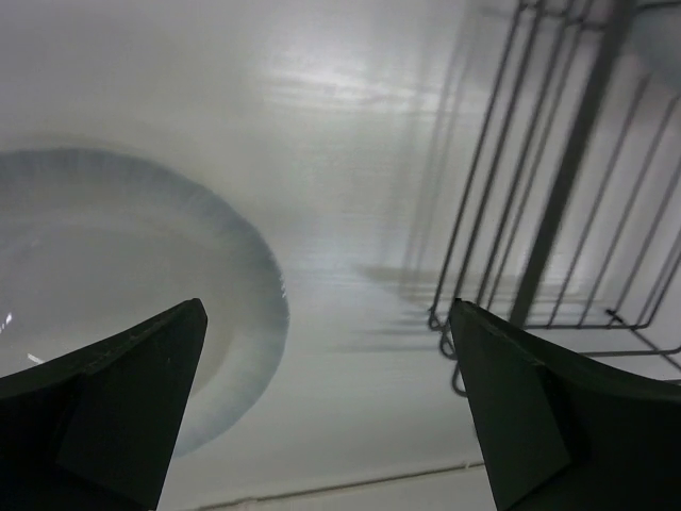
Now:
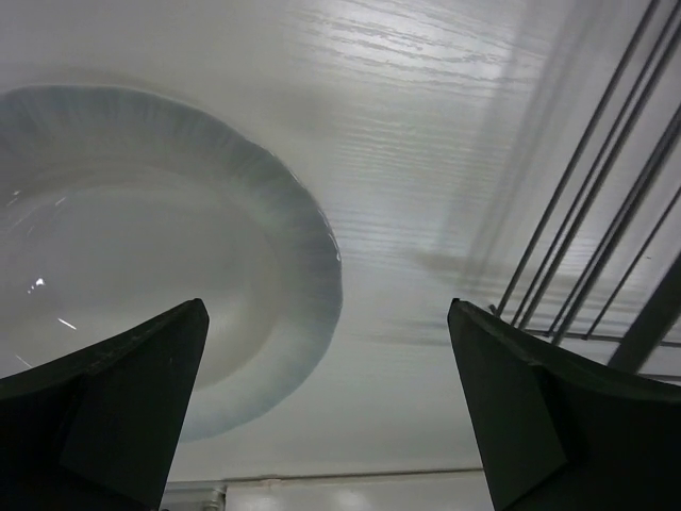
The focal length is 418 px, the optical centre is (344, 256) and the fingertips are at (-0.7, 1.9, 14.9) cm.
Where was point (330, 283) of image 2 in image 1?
[276, 299]
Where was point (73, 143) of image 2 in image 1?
[39, 195]
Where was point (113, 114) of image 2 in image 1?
[72, 169]
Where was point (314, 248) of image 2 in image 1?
[259, 269]
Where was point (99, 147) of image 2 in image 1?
[61, 197]
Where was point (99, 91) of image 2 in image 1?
[60, 151]
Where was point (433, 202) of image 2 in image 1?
[364, 222]
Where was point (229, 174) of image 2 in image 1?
[177, 208]
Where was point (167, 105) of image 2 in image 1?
[119, 157]
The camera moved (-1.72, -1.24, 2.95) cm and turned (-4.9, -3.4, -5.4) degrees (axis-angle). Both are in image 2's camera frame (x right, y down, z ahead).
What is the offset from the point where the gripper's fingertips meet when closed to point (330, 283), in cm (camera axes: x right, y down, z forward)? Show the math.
Match in image 1: (276, 299)
Lens distortion: small
Without the rotation = (276, 299) rotated by (4.9, 3.4, 5.4) degrees = (299, 258)
Disparity in x = 299 - 330 = -31 px
Pixels from centre = 299 - 344 = -45 px
Depth = (focal length · move right - pixels from centre · move ahead) / disparity = (418 · (-1.72) - (-45) · 2.95) / (-31) = (-718.96 - (-132.75)) / (-31) = -586.21 / (-31) = 18.9 cm
Right of the camera = (x - centre x) · depth / focal length = (330 - 344) · 18.9 / 418 = -0.6 cm
Down from the camera = (y - centre y) · depth / focal length = (283 - 256) · 18.9 / 418 = 1.2 cm
Offset = (right, down, depth) - fingertips = (-0.6, 1.2, 18.9) - (-0.7, 1.9, 14.9) = (0.1, -0.7, 4.0) cm
Would the fingertips close on that exact spot? no
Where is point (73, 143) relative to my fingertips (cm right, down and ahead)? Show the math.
Match in image 1: (39, 195)
Lens distortion: small
Without the rotation = (39, 195) rotated by (4.9, 3.4, 5.4) degrees = (79, 134)
Disparity in y = 134 - 143 = -9 px, too small to triangulate
Estimated depth ≈ 16.4 cm
Right of the camera ≈ -10.8 cm
Down from the camera ≈ -4.5 cm
Offset = (right, down, depth) - fingertips = (-10.8, -4.5, 16.4) - (-0.7, 1.9, 14.9) = (-10.1, -6.4, 1.5) cm
Would the fingertips close on that exact spot? no
